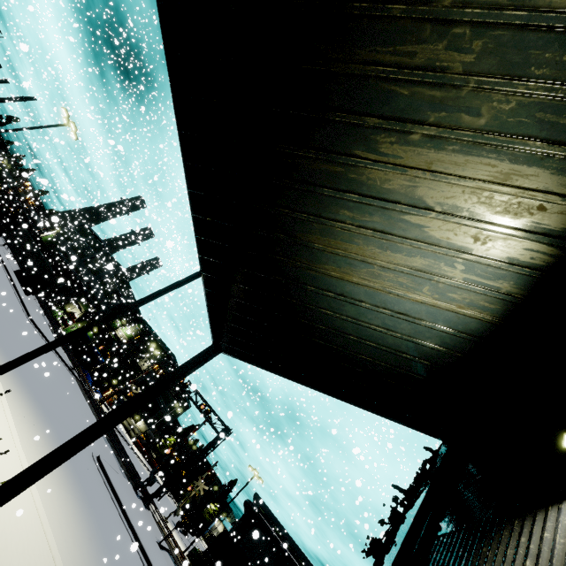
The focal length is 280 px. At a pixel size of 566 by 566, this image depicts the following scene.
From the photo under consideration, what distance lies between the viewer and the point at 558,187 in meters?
3.12

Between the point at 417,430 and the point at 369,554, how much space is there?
2.75 meters

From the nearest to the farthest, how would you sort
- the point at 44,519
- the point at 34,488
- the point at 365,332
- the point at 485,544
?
the point at 485,544
the point at 365,332
the point at 44,519
the point at 34,488

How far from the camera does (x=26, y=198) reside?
7950 centimetres

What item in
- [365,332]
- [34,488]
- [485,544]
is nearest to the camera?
[485,544]

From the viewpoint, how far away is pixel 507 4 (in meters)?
2.50

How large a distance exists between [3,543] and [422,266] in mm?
9013

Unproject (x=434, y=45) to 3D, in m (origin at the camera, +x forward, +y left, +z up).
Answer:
(2.82, -1.51, 2.37)

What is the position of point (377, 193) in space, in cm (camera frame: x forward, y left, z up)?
(389, -129, 123)

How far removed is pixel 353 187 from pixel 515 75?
188cm

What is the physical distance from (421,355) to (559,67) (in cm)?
433

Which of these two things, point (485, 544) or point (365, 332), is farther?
point (365, 332)

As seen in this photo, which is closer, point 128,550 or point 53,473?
point 53,473

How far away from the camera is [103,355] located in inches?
1321

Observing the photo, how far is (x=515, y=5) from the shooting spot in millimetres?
2490

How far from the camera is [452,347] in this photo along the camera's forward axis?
4.97m

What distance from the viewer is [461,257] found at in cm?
398

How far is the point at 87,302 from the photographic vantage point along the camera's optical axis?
194 ft

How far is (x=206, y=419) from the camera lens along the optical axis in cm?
2805

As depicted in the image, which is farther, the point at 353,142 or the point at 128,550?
the point at 128,550

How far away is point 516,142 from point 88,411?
117 ft

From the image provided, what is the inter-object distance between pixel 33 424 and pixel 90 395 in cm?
2743

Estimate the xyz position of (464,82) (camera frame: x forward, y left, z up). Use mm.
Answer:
(2904, -1865, 2056)
